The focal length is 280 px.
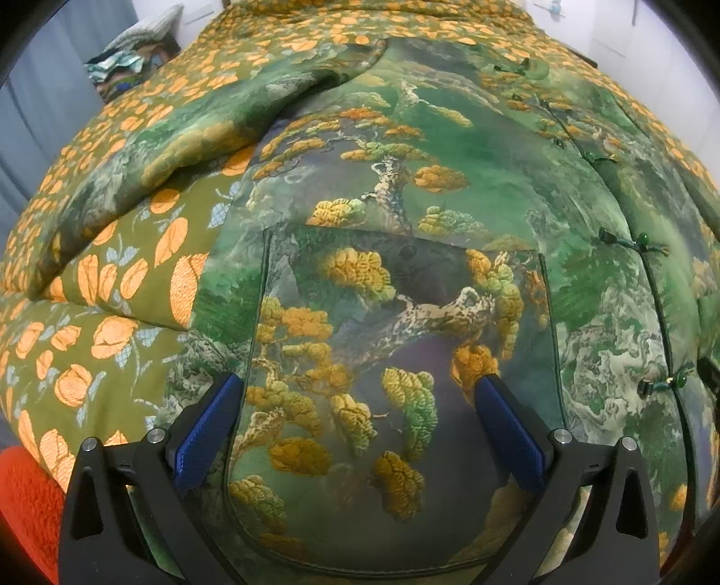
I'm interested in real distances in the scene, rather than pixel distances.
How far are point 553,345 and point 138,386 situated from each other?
19.9 cm

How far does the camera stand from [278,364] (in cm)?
9.9

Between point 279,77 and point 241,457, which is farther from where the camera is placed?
point 279,77

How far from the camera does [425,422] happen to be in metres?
0.089

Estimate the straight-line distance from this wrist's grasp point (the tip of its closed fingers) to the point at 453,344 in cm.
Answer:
5.0

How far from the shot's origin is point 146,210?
163 mm

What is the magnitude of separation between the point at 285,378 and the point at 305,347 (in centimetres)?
1.4

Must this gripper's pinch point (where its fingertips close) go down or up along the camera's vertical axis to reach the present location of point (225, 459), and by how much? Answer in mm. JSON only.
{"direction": "down", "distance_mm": 23}

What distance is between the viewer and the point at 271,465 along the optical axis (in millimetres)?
83

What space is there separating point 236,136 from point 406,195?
13.9 centimetres

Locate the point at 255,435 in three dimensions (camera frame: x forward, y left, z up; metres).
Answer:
(0.088, 0.039, -0.048)

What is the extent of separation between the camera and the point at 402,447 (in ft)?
0.281

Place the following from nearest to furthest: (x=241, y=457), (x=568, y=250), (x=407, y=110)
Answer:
1. (x=241, y=457)
2. (x=568, y=250)
3. (x=407, y=110)

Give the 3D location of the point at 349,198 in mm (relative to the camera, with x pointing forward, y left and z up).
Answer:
(127, 6, 50)

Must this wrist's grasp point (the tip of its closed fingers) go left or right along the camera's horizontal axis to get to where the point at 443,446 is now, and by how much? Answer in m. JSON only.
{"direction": "right", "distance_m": 0.029}

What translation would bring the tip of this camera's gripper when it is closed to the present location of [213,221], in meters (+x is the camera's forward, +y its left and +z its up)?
(0.018, 0.090, 0.085)

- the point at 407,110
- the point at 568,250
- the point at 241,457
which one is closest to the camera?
the point at 241,457

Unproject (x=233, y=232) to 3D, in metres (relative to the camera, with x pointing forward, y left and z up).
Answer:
(0.125, 0.063, 0.035)

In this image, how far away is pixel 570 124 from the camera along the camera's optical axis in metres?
0.178

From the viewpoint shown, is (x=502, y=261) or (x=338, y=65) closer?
(x=502, y=261)

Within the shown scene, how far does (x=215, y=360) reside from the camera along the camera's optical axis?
10.1cm

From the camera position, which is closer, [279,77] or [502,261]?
[502,261]

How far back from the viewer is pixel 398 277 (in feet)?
0.361

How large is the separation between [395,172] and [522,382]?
0.385ft

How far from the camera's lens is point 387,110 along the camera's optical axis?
0.162m

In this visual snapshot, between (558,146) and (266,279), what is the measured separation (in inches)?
9.12
